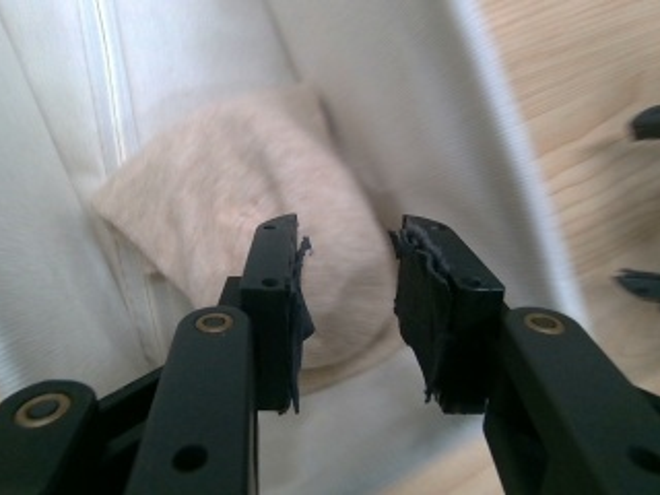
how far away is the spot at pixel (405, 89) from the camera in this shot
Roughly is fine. ~12 cm
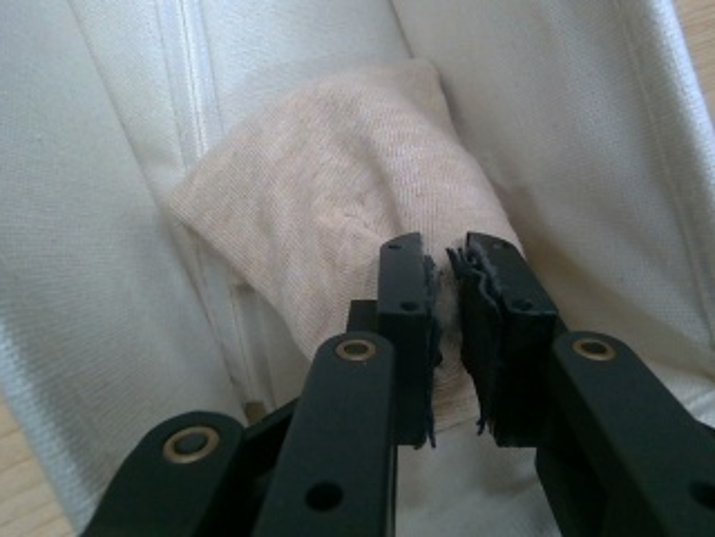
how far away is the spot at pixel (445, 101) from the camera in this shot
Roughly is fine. ~14 cm
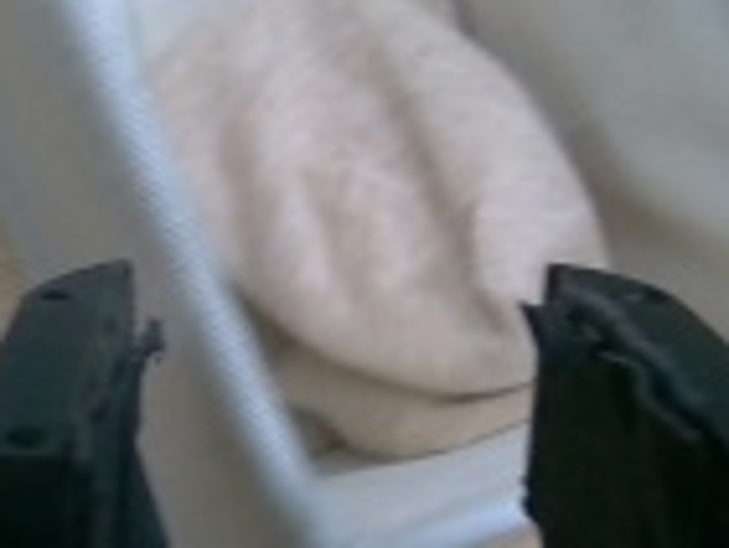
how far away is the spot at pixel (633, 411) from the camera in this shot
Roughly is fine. ~9 cm
